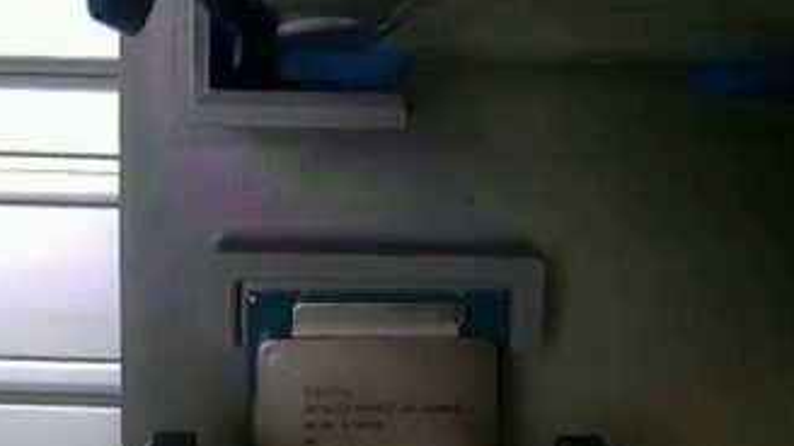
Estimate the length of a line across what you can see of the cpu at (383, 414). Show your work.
Real size: about 4.3 cm
Edges: (251, 413), (500, 416)
Apparent size = sqrt((500 - 251)^2 + (416 - 413)^2) = 249 px
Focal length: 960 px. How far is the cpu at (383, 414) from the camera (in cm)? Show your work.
Distance from the camera = focal length * real size / apparent size = 960 * 4.3 / 249 = 16.6 cm
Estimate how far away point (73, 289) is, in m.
0.18
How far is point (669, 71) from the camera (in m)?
0.17
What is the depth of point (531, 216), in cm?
17.2
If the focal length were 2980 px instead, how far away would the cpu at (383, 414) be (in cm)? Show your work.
Distance from the camera = focal length * real size / apparent size = 2980 * 4.3 / 249 = 51.5 cm
